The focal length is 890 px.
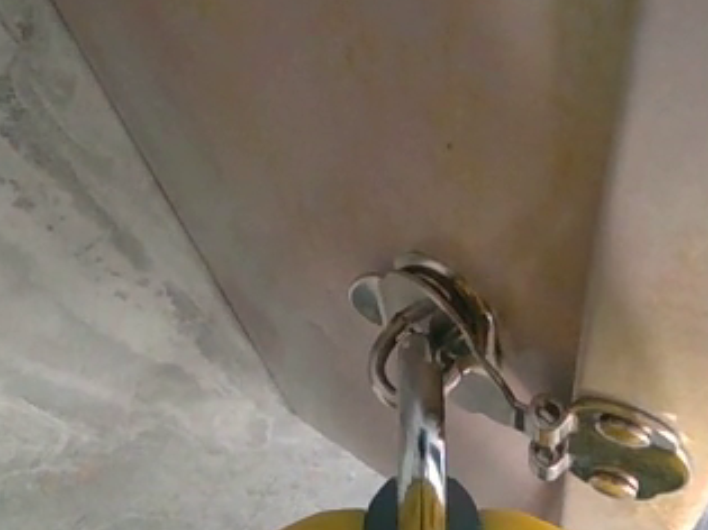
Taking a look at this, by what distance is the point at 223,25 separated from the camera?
8.2 centimetres

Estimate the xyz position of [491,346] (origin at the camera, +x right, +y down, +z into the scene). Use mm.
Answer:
(13, 8, 86)

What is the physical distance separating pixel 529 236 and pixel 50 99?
0.214 feet

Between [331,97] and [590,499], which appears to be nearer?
[331,97]

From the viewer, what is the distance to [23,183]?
0.112m

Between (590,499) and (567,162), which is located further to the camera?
(590,499)

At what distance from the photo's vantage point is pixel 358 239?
9.6 cm

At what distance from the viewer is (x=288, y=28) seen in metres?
0.075

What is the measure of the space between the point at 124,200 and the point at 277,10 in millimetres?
61

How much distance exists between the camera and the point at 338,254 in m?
0.104

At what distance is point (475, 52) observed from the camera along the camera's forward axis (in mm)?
62

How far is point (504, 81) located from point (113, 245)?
0.083 m

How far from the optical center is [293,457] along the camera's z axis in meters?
0.221

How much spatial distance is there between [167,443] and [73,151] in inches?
2.85

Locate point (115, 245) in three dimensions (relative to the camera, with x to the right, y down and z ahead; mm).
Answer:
(-35, -3, 131)

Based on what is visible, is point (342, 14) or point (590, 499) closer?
point (342, 14)

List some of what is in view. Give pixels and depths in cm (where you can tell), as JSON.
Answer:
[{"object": "hinged latch plate", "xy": [621, 452], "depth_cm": 8.1}, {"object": "hasp ring", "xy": [441, 326]}]

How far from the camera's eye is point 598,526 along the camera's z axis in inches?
4.20
